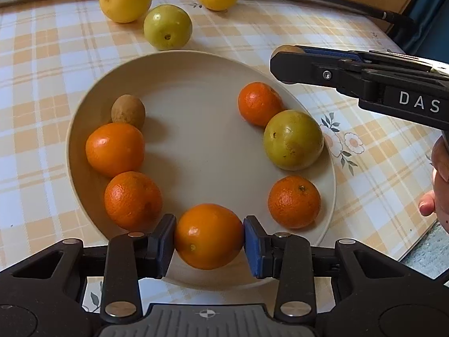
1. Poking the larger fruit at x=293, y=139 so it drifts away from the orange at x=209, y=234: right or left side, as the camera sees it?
Left.
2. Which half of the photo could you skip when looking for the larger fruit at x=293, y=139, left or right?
Left.
